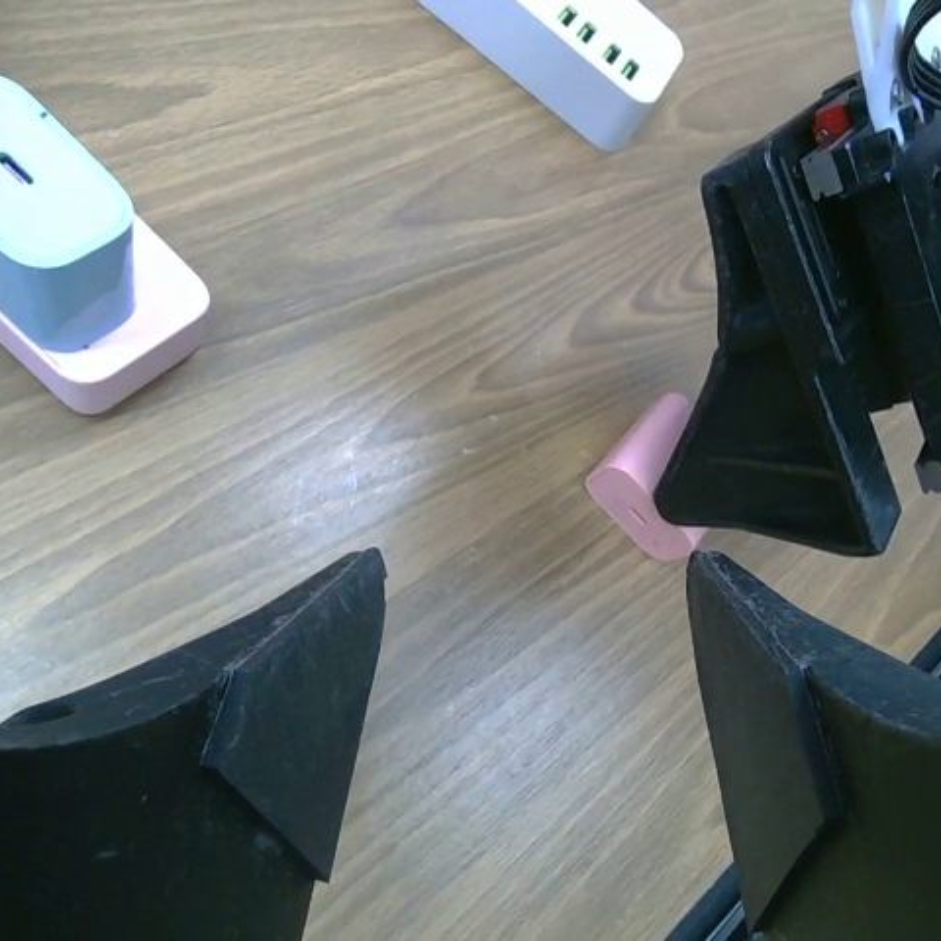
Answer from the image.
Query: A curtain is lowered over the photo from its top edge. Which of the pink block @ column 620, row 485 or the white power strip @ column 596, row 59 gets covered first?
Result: The white power strip.
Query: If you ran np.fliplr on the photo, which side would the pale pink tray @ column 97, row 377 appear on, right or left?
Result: Right.
